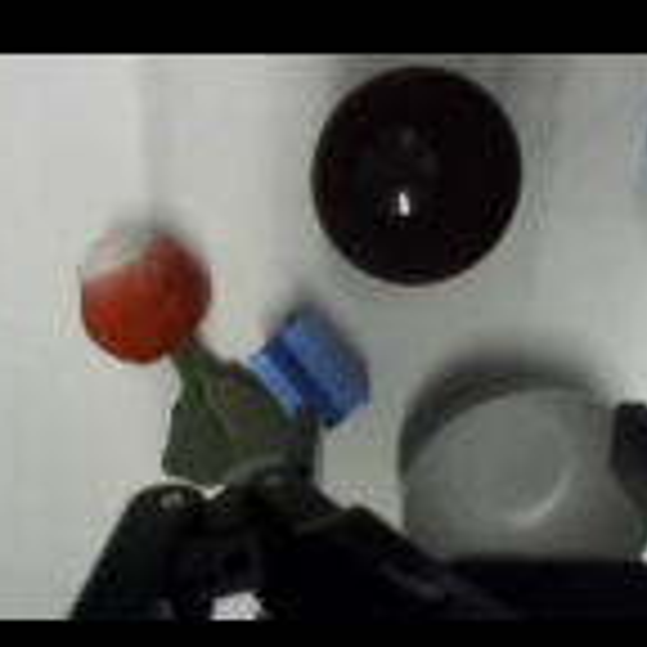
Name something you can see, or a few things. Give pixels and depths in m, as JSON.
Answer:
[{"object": "red ball", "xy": [146, 294], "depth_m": 0.330}, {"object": "blue block", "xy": [307, 370], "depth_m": 0.350}]

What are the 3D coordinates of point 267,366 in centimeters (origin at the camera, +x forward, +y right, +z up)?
(34.9, -3.5, -2.7)

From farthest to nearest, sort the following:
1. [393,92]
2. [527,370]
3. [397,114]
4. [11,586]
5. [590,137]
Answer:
[11,586] → [527,370] → [590,137] → [397,114] → [393,92]

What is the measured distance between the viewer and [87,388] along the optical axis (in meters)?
0.424

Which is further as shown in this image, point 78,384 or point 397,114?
point 78,384

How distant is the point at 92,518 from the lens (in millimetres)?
453

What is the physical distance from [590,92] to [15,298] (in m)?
0.418

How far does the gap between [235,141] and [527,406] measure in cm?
27.7

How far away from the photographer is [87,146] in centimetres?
37.9

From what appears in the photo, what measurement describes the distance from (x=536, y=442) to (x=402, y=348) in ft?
0.418

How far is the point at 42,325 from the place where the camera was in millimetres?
414

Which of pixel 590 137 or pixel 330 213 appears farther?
pixel 590 137

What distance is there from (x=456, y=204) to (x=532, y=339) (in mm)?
132

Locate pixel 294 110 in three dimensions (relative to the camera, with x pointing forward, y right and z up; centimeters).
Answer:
(36.1, -1.8, 13.8)

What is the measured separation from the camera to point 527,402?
0.384 metres

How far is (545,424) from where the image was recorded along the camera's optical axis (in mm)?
393

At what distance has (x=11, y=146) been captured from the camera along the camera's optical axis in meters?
0.384

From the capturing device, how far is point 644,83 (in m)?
0.336
